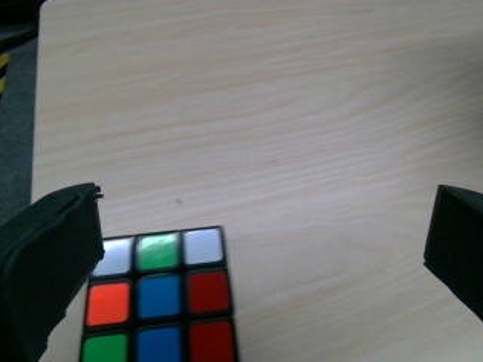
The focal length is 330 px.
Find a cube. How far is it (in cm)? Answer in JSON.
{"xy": [159, 297], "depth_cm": 12.5}
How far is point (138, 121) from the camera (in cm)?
25.6
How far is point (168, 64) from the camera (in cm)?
29.7
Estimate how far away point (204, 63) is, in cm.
30.0
